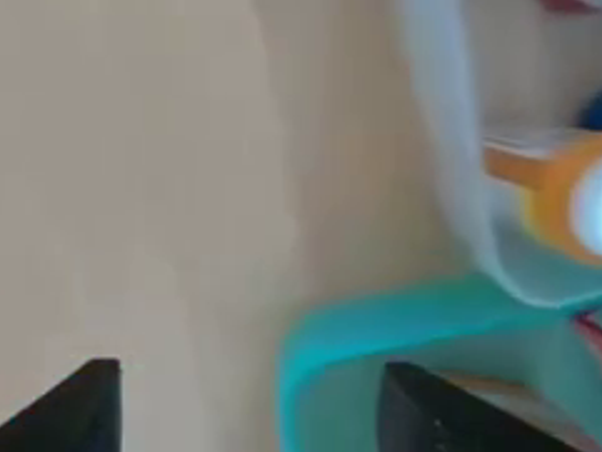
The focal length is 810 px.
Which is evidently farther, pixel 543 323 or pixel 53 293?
pixel 543 323

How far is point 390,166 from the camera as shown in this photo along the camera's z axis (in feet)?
0.957

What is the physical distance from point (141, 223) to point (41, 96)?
0.055 meters

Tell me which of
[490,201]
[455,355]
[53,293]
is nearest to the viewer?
[490,201]

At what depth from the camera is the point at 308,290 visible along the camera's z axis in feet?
0.968

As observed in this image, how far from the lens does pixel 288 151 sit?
0.285m

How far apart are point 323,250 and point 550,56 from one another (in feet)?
0.333

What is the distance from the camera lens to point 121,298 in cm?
28.5

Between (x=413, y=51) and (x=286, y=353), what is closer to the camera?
(x=413, y=51)

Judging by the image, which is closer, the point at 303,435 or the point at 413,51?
the point at 413,51

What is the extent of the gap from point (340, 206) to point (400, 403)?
19.5cm

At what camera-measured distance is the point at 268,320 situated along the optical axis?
29.5 centimetres

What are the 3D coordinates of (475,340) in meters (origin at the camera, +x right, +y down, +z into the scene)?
(0.062, 0.042, 0.303)

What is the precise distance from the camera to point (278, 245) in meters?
0.291

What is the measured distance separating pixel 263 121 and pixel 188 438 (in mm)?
120

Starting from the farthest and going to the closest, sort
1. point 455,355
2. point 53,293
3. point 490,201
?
point 455,355
point 53,293
point 490,201

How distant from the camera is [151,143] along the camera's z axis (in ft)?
0.910

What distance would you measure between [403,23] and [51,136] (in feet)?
0.410

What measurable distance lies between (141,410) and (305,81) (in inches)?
5.22

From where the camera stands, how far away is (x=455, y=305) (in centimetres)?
27.8

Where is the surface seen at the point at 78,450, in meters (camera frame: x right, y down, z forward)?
(-0.021, 0.022, 0.075)

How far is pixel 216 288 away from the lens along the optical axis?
0.290 meters

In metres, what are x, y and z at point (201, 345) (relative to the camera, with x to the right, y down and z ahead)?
(-0.037, 0.044, 0.293)
